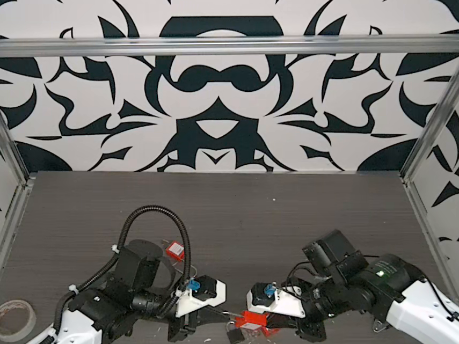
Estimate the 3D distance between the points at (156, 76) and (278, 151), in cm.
44.0
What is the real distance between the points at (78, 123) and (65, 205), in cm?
26.6
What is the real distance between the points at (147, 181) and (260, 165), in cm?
35.7
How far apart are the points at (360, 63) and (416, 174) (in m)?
0.44
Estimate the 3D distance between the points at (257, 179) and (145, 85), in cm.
44.2
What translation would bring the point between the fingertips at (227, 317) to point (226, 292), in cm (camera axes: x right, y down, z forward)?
-0.7, -6.1, -8.9
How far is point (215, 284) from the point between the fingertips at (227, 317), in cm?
12.4
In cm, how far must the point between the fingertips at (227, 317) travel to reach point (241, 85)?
61.7
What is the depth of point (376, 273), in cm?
55.0
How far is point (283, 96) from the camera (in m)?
1.09
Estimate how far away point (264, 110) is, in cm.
113.1
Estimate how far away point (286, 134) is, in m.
1.19
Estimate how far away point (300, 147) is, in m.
1.23
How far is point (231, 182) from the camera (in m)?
1.26
